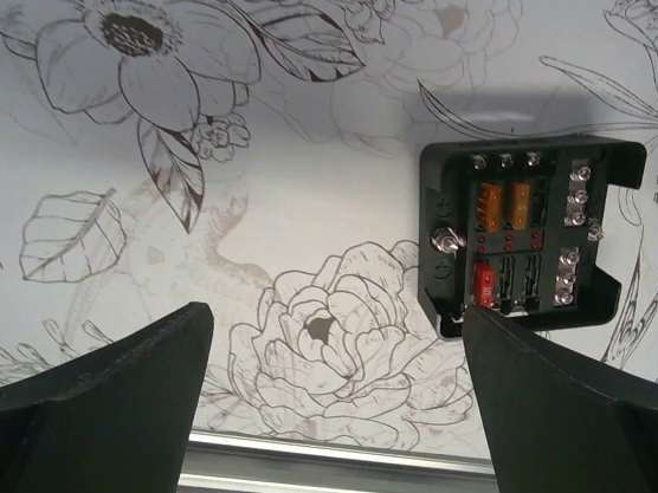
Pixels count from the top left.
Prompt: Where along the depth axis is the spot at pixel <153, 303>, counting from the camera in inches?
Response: Approx. 8.8 in.

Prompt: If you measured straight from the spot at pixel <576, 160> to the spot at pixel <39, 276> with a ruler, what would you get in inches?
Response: Approx. 9.6 in.

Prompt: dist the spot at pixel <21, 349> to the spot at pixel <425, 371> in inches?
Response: Approx. 8.1 in.

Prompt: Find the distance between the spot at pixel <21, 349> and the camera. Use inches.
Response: Approx. 8.9 in.

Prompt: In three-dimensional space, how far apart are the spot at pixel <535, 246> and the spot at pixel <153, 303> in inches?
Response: Approx. 7.1 in.

